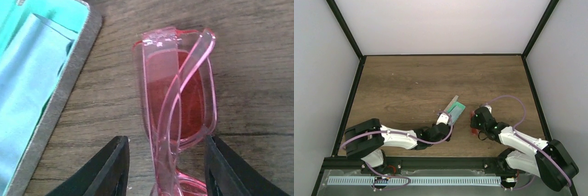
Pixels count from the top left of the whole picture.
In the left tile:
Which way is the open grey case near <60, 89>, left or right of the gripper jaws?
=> left
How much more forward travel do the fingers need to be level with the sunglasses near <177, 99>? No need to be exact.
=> 0.03 m
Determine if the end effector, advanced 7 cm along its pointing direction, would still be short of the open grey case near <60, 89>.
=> no
